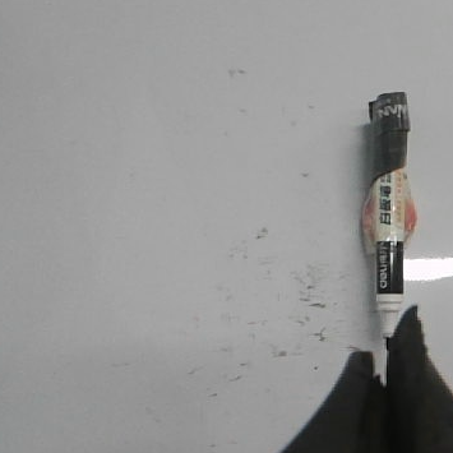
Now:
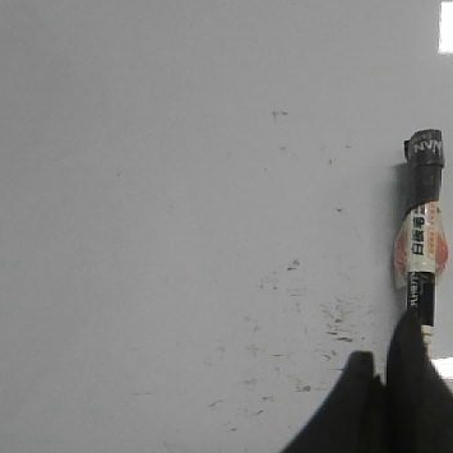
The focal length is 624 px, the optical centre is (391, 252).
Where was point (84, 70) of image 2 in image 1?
[25, 30]
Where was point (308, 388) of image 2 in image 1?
[284, 353]
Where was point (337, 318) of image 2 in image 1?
[309, 284]
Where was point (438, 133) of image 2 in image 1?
[402, 96]
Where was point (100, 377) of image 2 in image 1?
[78, 351]
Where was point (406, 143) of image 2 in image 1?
[370, 105]
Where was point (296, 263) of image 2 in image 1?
[265, 231]
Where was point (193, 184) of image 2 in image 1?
[153, 152]
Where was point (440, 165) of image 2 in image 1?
[406, 130]
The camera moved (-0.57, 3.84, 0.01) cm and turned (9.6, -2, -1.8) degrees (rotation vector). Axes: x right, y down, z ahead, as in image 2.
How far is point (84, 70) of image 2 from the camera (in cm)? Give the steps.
Match in image 1: (25, 30)
Lens distortion: small
Corrected for the turn = (25, 30) rotated by (-9.6, 2, 1.8) degrees = (74, 135)
Parallax in y = 135 - 70 = 65 px
Pixels from centre = 135 - 252 = -117 px
Depth = (focal length × move down - pixels from centre × move ahead) / parallax = (624 × 3.84 - (-117) × 0.01) / 65 = (2396.16 - (-1.17)) / 65 = 2397.33 / 65 = 36.9 cm
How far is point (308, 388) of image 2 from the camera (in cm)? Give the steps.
Match in image 1: (284, 353)
Lens distortion: small
Corrected for the turn = (284, 353) rotated by (-9.6, 2, 1.8) degrees = (297, 460)
Parallax in y = 460 - 388 = 72 px
Pixels from centre = 460 - 252 = 208 px
Depth = (focal length × move down - pixels from centre × move ahead) / parallax = (624 × 3.84 - 208 × 0.01) / 72 = (2396.16 - 2.08) / 72 = 2394.08 / 72 = 33.3 cm
